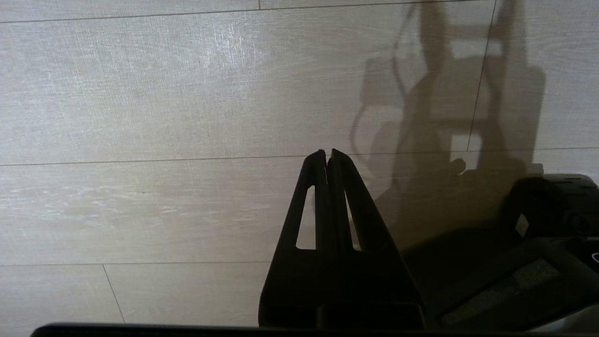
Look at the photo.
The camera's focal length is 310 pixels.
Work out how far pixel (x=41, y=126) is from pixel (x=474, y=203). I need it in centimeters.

Around 66.9 cm

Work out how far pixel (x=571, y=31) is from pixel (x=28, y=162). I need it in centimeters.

Around 78.5 cm

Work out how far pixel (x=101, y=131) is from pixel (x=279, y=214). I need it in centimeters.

Around 29.3 cm

